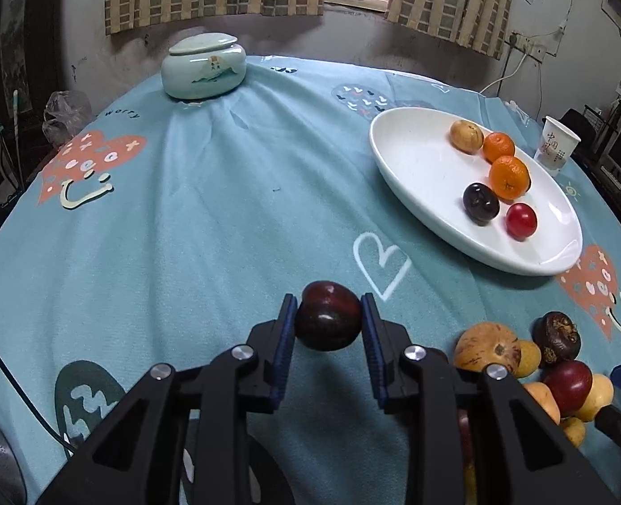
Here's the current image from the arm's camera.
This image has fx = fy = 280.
Question: Of the point at (469, 257) and the point at (369, 19), which lies nearer to the camera? Format: JSON
Answer: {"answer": "point at (469, 257)"}

Question: In this picture, how far from the camera is the point at (313, 168) (cm)? Format: JSON
Answer: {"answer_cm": 23.7}

Question: depth of the point at (219, 190)
Use cm. Format: JSON
Answer: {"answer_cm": 21.0}

Question: What's the camera depth reading for the point at (406, 407) (cm)? Format: JSON
Answer: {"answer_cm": 6.6}

